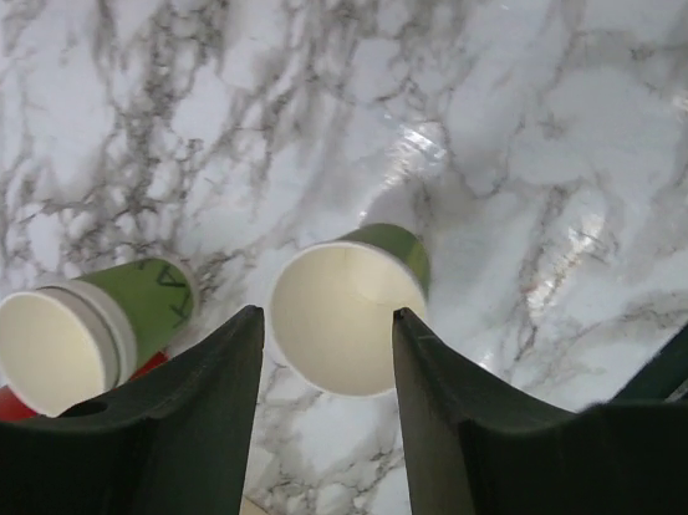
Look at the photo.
The red cup seen at 0,404 sits 11.9 inches from the gripper's fingertips.
The green paper cup seen at 72,338 sits 9.1 inches from the gripper's fingertips.
